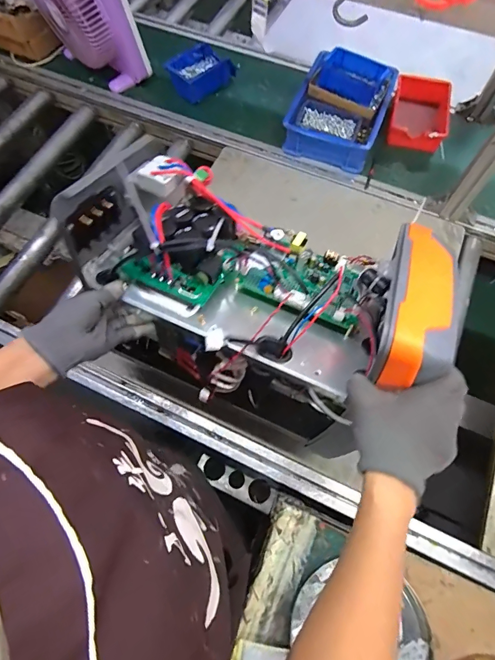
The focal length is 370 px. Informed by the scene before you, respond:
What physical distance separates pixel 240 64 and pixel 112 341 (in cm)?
96.0

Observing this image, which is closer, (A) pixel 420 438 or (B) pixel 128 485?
(B) pixel 128 485

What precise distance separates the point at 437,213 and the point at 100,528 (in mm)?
854

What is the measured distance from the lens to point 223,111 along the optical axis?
94.6 cm

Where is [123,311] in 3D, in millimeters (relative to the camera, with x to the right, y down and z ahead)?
(-165, -27, 497)

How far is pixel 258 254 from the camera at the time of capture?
1.641ft

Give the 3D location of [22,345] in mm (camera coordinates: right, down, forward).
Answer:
(-230, 14, 389)

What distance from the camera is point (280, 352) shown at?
45.2cm

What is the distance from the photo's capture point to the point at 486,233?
78.9 cm

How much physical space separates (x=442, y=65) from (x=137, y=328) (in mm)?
1162

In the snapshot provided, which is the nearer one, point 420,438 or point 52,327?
point 420,438

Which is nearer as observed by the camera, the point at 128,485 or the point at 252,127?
the point at 128,485

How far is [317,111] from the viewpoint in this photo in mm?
841

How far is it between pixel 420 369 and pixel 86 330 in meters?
0.36

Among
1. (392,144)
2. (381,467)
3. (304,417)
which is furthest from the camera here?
(392,144)

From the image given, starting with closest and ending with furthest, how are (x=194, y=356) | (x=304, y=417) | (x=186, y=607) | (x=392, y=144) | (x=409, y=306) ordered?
(x=186, y=607) < (x=409, y=306) < (x=194, y=356) < (x=304, y=417) < (x=392, y=144)

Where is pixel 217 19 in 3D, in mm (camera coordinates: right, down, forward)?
(-100, -1033, 1142)

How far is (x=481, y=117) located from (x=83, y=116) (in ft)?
3.53

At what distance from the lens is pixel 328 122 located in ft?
2.77

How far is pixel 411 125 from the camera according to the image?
36.74 inches

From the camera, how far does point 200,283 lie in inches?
18.21

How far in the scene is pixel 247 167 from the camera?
0.85 m

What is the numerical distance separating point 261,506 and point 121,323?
0.42m
